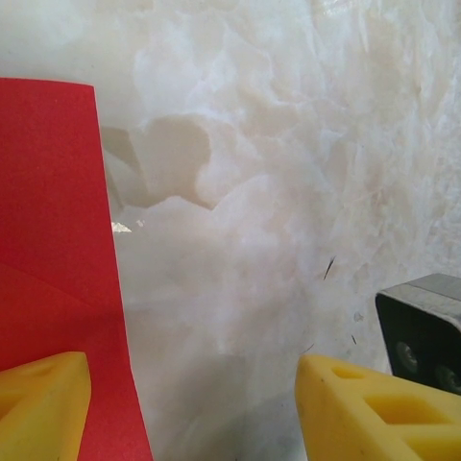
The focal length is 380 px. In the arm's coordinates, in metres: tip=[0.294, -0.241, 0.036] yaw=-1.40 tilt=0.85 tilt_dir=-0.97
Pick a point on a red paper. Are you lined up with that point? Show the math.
Red paper: pixel (2, 266)
Going straight down, the gripper lands at: (137, 344)
Offset right in the image: about -0.036 m
Offset up in the image: about 0.029 m
Image right, in the arm's axes = (cos(yaw), sin(yaw)) = (cos(-1.40), sin(-1.40)) = (0.170, -0.985)
Image up, in the arm's axes = (-sin(yaw), cos(yaw)) = (0.985, 0.170)
Move = offset right * image right + offset up * image up = -0.036 * (0.170, -0.985) + 0.029 * (0.985, 0.170) = (0.022, 0.040) m
Goal = tip + move = (0.294, -0.241) + (0.022, 0.040) = (0.316, -0.201) m
Distance to move = sqrt(0.022^2 + 0.040^2) = 0.046 m
Lined up (within 0.02 m)? 0.046 >= 0.02, so no
